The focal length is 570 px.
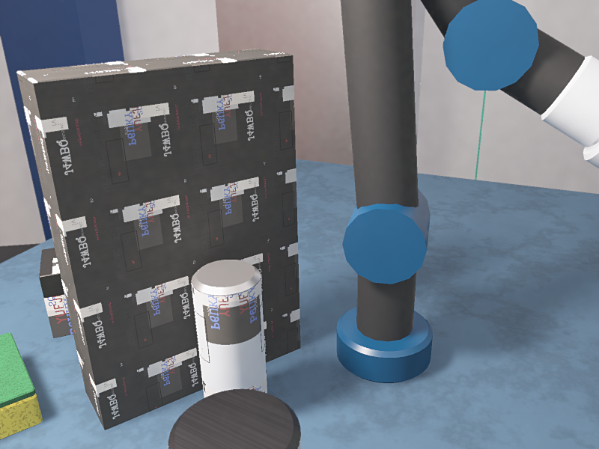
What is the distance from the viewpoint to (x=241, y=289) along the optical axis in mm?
417

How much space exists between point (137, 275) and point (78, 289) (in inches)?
1.74

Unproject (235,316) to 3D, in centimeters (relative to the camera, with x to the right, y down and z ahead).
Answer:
(-4.7, 6.8, 42.1)

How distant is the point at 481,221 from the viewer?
848 mm

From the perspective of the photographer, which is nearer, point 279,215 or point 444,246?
point 279,215

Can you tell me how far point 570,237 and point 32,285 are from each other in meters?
0.714

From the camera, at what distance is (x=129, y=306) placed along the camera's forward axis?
0.445m

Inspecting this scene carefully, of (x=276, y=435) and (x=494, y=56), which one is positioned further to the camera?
(x=494, y=56)

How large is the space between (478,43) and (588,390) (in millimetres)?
316

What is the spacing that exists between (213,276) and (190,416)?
12.6 cm

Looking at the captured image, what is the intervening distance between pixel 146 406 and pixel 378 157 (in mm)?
287

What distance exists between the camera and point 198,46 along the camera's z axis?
253.5 cm

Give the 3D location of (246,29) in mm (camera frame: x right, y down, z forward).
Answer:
(-139, -513, 1492)

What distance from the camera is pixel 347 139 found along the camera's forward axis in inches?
58.54

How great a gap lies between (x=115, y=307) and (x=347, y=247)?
0.628 ft

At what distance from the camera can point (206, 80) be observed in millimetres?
420

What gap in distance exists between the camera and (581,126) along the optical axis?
1.423ft

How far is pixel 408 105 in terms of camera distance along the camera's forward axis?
1.448ft

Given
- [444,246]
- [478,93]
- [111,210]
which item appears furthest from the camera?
[478,93]

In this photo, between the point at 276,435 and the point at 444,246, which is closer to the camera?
the point at 276,435

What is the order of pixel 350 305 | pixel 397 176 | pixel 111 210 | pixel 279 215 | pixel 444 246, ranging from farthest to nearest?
pixel 444 246
pixel 350 305
pixel 279 215
pixel 397 176
pixel 111 210

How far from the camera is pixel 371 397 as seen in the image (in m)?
0.499

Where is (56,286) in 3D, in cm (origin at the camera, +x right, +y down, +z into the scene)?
(-24.5, 6.2, 57.4)
